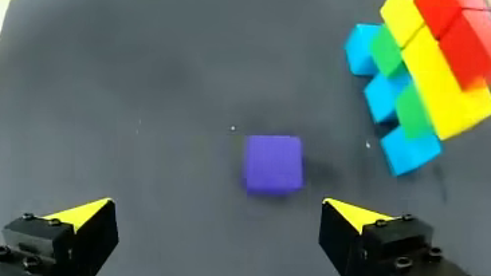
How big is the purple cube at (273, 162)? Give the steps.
True size ≈ 3.3 cm
Endpoints: (273, 135), (273, 194)
Apparent size = 194 − 135 = 59 px
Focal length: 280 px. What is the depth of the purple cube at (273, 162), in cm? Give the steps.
Depth = focal length × true size ÷ apparent size = 280 × 3.3 ÷ 59 = 15.7 cm
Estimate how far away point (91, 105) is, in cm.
19.5
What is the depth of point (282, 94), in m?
0.202
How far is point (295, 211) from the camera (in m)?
0.167
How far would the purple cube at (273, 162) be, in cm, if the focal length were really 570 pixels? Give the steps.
Depth = focal length × true size ÷ apparent size = 570 × 3.3 ÷ 59 = 31.9 cm
